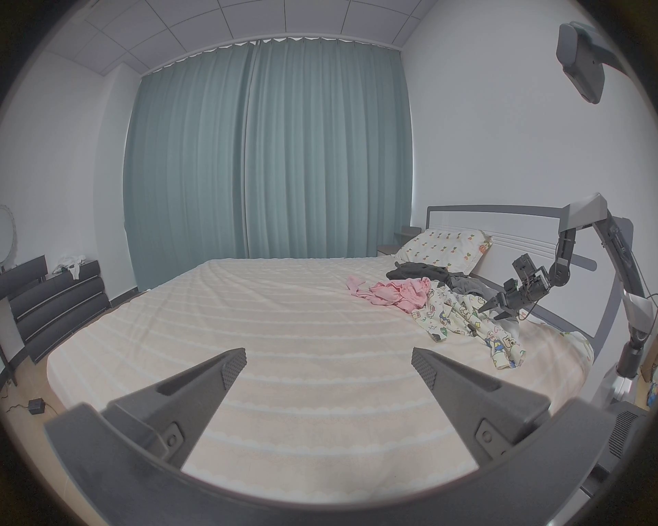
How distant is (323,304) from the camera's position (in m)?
0.698

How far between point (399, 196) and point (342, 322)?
5.440 ft

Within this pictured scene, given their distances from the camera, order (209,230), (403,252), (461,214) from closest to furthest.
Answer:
(461,214) < (403,252) < (209,230)

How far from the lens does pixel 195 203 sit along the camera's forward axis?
4.754 ft

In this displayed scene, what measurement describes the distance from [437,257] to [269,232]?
55.18 inches

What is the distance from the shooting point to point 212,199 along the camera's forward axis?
1.457 m

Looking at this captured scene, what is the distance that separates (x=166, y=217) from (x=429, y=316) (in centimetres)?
232.2

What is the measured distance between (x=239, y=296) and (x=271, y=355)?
0.428 meters

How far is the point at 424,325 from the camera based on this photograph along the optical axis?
521mm

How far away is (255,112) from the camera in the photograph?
1319 millimetres

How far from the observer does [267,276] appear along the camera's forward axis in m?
1.031

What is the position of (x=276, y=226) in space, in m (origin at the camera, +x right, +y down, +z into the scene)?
(-0.487, -0.338, 1.613)

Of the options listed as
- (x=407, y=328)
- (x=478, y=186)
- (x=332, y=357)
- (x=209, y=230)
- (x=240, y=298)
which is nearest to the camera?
(x=332, y=357)

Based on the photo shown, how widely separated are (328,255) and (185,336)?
1.420 metres

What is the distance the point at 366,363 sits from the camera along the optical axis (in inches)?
15.52

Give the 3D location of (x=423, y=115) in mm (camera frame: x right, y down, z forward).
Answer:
(910, -1396, 1258)

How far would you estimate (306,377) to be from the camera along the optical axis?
35.7 centimetres

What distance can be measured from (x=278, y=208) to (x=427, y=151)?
1.484 meters

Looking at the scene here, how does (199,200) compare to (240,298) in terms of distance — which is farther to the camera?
(199,200)

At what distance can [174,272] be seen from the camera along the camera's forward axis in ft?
5.139

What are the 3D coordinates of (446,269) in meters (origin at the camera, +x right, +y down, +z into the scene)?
(0.598, 0.036, 0.798)

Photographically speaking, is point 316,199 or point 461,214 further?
point 316,199

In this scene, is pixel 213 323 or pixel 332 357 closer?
pixel 332 357
